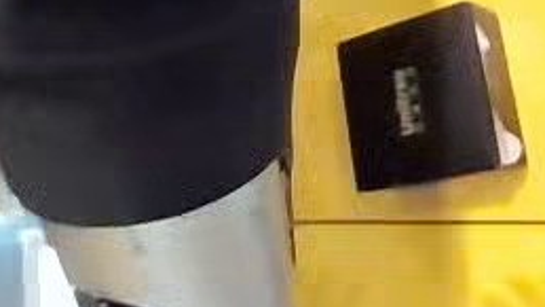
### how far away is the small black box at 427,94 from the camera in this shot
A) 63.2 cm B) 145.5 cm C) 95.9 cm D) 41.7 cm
D)

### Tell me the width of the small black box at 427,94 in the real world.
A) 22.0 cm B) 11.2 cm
B)

